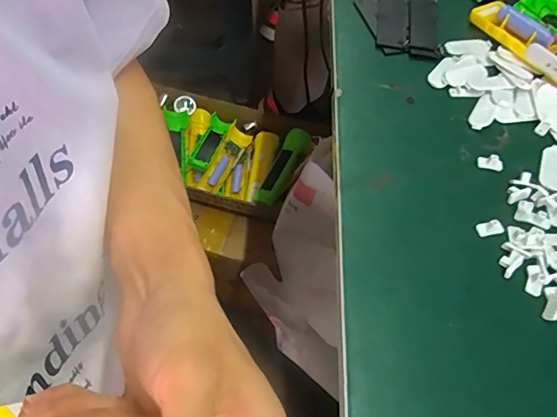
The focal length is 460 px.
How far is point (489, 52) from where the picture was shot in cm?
48.3

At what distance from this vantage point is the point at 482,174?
399mm

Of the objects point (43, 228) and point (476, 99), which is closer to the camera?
point (43, 228)

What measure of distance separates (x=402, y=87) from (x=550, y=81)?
0.467 feet

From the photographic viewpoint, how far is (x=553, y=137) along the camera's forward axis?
0.424 meters

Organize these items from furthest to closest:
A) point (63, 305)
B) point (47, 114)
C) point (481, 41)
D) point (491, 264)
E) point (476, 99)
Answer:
point (481, 41), point (476, 99), point (491, 264), point (63, 305), point (47, 114)

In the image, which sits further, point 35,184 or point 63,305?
point 63,305

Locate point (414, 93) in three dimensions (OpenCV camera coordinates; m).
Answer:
(0.129, -0.111, 0.446)

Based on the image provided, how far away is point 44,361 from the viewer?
0.261 meters

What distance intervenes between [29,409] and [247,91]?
1323mm

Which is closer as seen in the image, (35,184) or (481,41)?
(35,184)

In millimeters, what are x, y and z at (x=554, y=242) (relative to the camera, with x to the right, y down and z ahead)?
(207, 25, 356)

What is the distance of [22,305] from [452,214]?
307 mm

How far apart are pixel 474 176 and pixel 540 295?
0.110 m

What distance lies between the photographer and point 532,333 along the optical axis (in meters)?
0.327

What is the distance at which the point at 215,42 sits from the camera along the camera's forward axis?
1.390 meters

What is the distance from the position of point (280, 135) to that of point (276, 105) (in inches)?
19.04

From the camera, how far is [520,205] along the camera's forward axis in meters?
0.377

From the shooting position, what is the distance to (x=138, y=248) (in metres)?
0.257

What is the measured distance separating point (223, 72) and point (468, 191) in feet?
3.870

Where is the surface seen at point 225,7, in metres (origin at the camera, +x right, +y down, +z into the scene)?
(-0.155, -0.581, 1.307)

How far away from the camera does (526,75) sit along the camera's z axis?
45.8 cm

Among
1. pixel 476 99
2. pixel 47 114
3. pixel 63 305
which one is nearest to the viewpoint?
pixel 47 114
